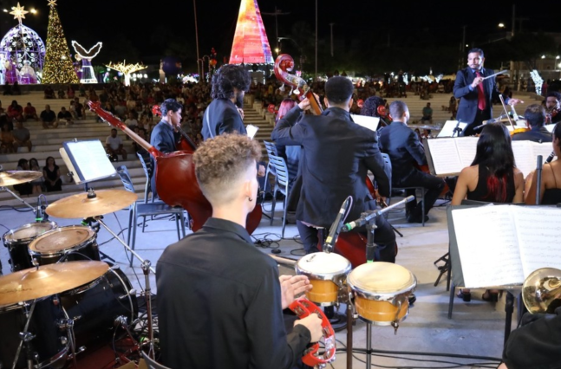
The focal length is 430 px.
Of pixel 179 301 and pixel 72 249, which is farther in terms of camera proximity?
pixel 72 249

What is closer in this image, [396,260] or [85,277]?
[85,277]

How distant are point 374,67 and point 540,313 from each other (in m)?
40.9

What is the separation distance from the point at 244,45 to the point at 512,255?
14.7 meters

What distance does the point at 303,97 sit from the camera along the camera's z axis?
4588 mm

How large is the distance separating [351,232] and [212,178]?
2339 mm

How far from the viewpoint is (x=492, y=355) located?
3.24 m

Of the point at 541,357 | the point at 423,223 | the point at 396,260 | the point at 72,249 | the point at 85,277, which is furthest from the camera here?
the point at 423,223

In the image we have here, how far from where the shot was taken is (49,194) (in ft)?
29.0

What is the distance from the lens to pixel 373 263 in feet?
8.13

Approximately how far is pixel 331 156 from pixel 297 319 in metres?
1.51

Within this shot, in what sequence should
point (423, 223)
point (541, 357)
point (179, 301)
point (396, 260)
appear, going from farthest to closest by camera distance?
point (423, 223)
point (396, 260)
point (179, 301)
point (541, 357)

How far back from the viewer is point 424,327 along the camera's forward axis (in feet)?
12.0

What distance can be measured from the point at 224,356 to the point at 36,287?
1511 millimetres

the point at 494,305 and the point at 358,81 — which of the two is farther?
the point at 358,81

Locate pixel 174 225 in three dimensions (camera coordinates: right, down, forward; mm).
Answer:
(-1585, 618, 6650)

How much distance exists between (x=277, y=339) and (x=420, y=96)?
73.0ft

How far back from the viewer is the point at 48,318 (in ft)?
10.4

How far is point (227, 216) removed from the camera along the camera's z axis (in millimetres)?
1861

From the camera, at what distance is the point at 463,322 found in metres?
3.70

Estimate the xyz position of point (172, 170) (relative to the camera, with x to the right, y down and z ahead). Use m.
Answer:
(-0.93, -0.13, 3.80)

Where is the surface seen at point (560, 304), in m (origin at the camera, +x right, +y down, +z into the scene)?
(1.24, 0.53, 1.85)

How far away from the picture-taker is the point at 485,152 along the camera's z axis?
3556mm
